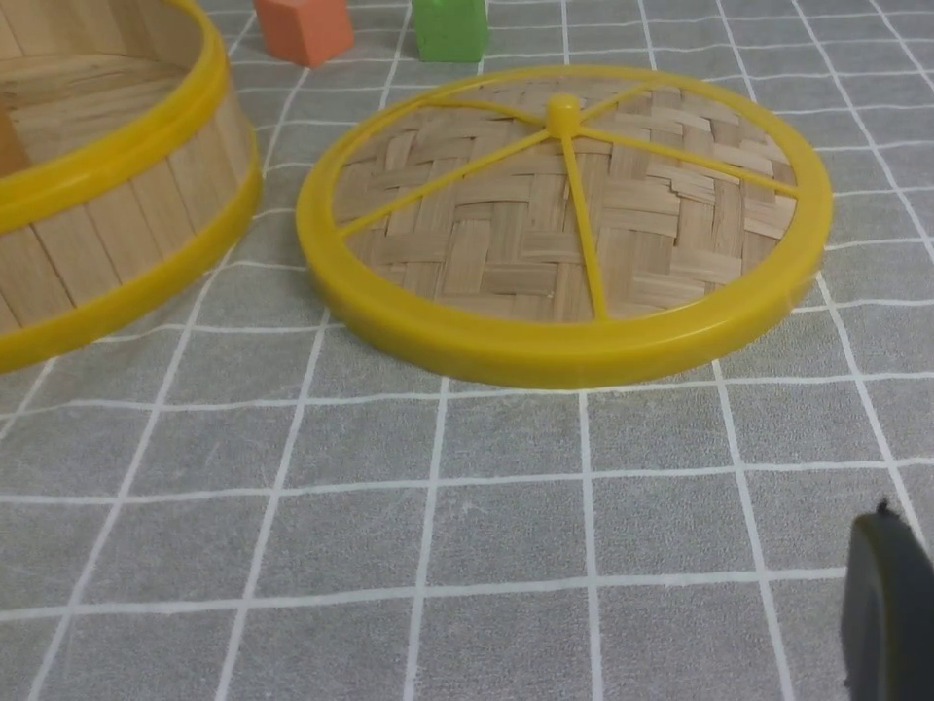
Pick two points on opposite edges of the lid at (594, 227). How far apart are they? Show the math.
True size ≈ 21.4 cm
Edge pixels: (297, 227), (830, 227)
Size in the image = 830 - 297 = 533 px
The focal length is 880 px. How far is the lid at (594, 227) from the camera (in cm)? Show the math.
Distance from the camera = focal length · true size / size in the image = 880 · 21.4 / 533 = 35.3 cm
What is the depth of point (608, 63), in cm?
50.3
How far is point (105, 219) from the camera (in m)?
0.32
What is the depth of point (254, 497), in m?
0.28
